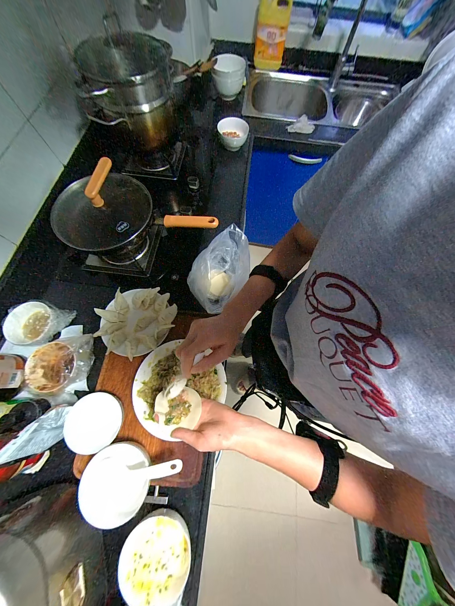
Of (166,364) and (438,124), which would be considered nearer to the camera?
(438,124)

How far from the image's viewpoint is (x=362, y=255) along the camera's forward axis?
0.192m

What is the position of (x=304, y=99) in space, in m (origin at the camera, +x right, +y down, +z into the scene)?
(0.398, -1.059, 1.000)

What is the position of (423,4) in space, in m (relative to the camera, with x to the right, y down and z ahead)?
(0.872, -1.332, 0.860)

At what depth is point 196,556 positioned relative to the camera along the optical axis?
0.413 metres

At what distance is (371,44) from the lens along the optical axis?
90.5cm

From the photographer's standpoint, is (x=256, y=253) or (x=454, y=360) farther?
(x=256, y=253)

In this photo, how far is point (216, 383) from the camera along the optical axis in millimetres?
445

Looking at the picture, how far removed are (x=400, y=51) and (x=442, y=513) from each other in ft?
5.629

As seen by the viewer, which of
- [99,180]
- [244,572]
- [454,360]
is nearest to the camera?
[454,360]

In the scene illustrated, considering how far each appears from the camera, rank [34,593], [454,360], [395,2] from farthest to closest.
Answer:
[395,2]
[34,593]
[454,360]

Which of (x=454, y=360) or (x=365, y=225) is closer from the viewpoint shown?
(x=454, y=360)

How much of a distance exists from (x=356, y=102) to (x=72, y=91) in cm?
126.6

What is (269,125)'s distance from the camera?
2.872 ft

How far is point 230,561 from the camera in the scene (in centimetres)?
137.3

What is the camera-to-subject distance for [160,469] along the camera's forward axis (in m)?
0.364

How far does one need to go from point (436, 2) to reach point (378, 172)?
5.126ft

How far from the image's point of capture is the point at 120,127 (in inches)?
23.73

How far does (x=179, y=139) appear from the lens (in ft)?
2.411

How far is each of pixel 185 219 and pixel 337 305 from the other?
1.502ft

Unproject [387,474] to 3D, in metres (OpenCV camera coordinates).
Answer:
(0.203, 0.218, 0.245)

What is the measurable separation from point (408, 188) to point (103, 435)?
614mm

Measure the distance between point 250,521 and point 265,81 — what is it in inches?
121.17
